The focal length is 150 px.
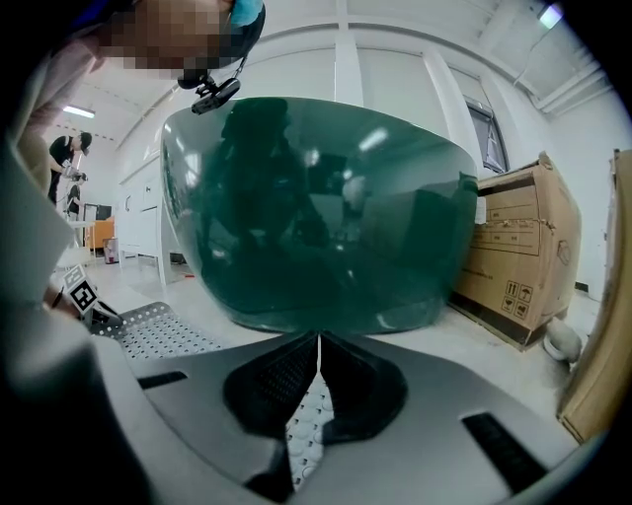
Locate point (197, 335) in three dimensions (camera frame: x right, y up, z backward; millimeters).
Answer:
(-312, -209, -303)

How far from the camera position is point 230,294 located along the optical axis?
13.47 inches

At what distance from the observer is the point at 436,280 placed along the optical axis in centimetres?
33.2

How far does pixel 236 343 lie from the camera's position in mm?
313

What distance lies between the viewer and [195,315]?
40.4cm

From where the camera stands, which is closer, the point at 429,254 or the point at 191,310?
the point at 429,254

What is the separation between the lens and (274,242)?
28.6 centimetres

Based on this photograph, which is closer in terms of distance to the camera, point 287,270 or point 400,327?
point 287,270

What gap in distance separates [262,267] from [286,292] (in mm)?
77

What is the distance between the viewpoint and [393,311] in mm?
347

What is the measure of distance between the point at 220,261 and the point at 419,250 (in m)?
0.456

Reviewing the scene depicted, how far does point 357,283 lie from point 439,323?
1.316 feet

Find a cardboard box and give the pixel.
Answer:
[513,257]

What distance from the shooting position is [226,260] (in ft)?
1.013

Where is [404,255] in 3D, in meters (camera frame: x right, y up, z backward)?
(0.195, 0.001, -0.301)

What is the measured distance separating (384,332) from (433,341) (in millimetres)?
145

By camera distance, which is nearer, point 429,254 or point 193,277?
point 429,254

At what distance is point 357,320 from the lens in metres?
0.353
